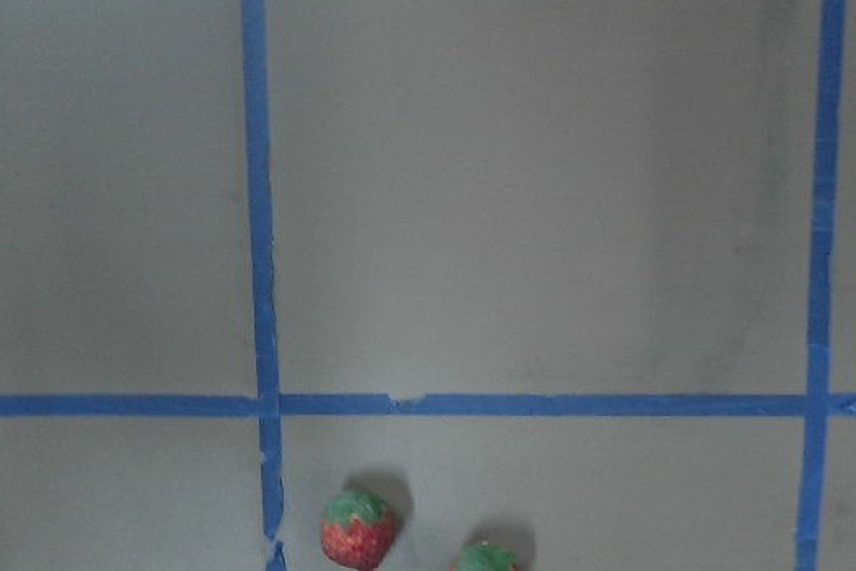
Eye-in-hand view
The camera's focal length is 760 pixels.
The depth of the strawberry at column 357, row 522 is 319 millimetres.
The breadth of the strawberry at column 357, row 522 is about 33 millimetres.
